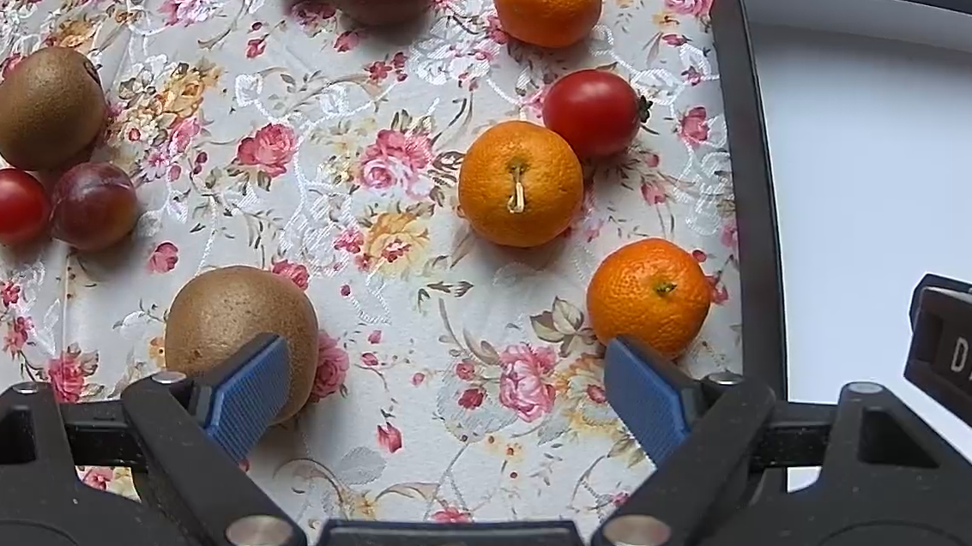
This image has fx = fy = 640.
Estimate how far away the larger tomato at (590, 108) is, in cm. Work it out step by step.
Actual size ≈ 3.4 cm
Endpoints: (560, 79), (629, 144)
Apparent size = √((629 − 560)² + (144 − 79)²) = 95 px
Distance from the camera = focal length × actual size / apparent size = 640 × 3.4 / 95 = 22.9 cm
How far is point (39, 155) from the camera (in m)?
0.23
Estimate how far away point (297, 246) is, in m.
0.23
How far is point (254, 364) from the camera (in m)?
0.12
